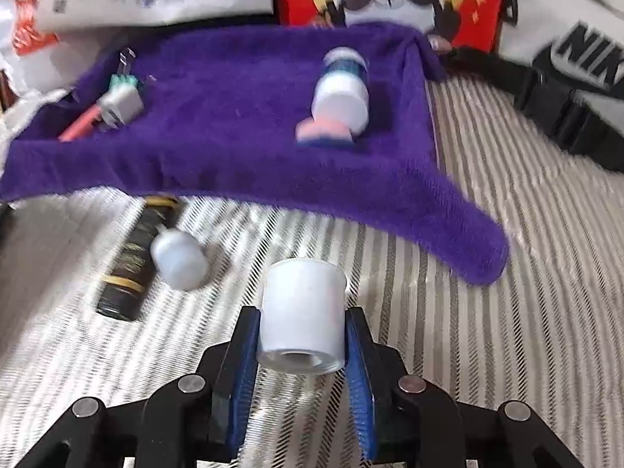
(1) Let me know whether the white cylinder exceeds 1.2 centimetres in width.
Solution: yes
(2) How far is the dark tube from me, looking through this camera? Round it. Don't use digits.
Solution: seventeen centimetres
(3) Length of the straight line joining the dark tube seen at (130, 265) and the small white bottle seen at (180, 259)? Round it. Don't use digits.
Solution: three centimetres
